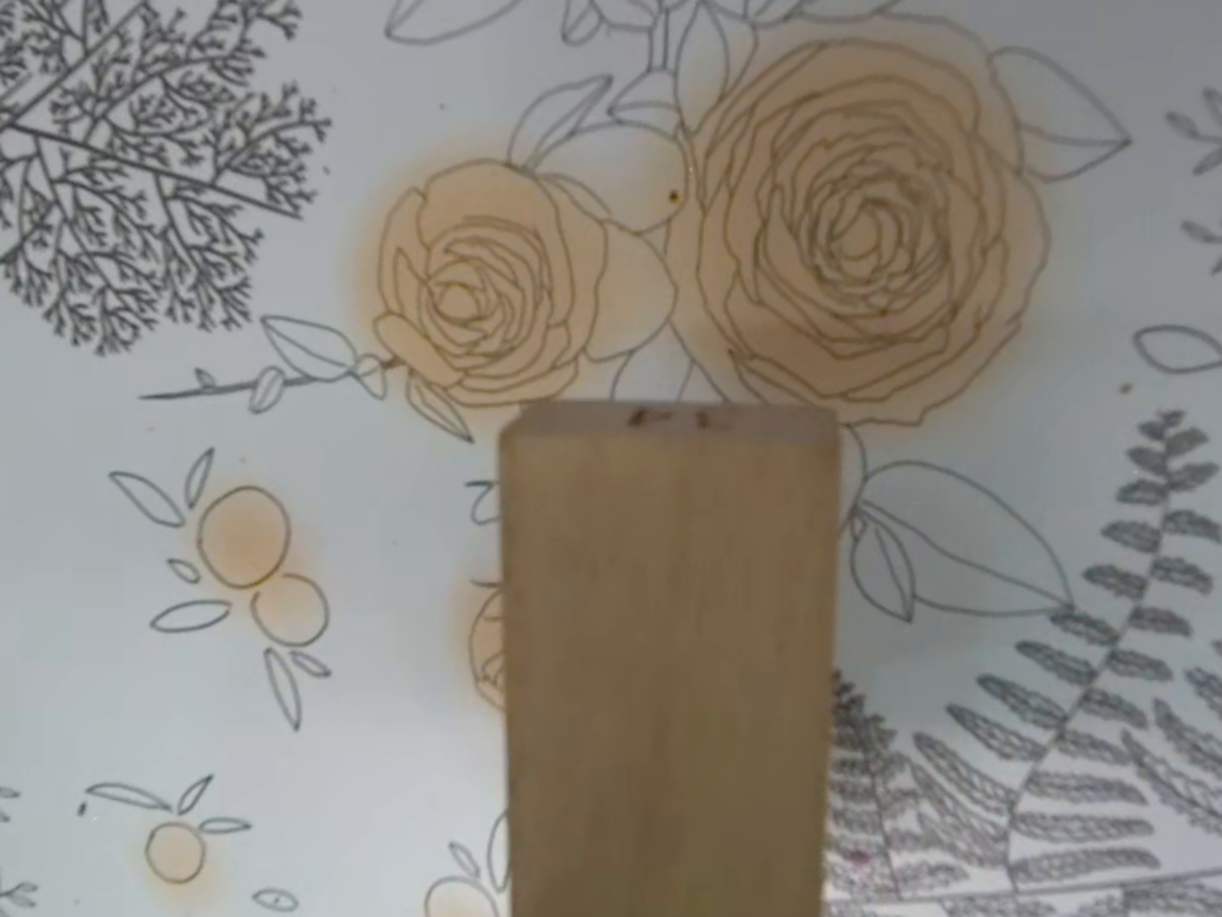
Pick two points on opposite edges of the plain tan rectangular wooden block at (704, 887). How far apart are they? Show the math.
Actual span ≈ 2.4 cm
Edges: (514, 884), (819, 890)
Span in the image = √((819 − 514)² + (890 − 884)²) = 305 px
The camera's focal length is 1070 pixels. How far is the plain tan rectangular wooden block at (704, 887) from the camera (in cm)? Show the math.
Depth = focal length × actual span ÷ span in the image = 1070 × 2.4 ÷ 305 = 8.4 cm
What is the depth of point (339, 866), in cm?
13.9
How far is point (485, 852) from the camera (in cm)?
13.6
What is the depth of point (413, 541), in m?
0.131
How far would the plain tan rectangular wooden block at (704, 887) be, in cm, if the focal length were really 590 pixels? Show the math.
Depth = focal length × actual span ÷ span in the image = 590 × 2.4 ÷ 305 = 4.6 cm
